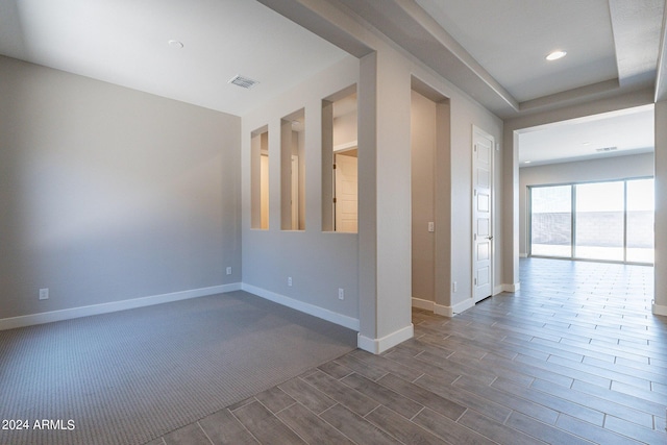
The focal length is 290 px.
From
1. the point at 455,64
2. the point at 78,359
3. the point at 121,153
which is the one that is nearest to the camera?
the point at 78,359

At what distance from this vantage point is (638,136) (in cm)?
626

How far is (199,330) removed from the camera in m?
3.19

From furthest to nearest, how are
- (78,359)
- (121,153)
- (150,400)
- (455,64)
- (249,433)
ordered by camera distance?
(121,153), (455,64), (78,359), (150,400), (249,433)

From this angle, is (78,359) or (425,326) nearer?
(78,359)

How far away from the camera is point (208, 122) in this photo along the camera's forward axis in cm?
470

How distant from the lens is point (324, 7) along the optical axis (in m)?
2.12

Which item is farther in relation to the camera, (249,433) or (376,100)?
(376,100)

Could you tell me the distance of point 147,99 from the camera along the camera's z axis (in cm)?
412

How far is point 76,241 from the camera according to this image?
3.60 m

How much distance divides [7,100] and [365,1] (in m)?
3.98

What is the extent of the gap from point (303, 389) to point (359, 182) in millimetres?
1762

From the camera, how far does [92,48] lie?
3.03 metres

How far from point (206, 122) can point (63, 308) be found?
3.15m

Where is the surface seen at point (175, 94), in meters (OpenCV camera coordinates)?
(-2.26, -1.83, 4.16)

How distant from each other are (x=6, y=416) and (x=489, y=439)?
111 inches

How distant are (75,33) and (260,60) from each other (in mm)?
1724

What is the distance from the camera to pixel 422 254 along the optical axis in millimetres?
3947

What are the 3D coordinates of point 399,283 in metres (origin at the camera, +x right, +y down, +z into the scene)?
(0.65, 0.60, 2.85)

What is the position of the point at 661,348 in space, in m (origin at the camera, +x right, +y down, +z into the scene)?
(3.02, 1.16, 2.68)

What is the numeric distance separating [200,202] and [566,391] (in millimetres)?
4796

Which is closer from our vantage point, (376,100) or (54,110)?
(376,100)

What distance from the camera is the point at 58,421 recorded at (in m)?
1.72
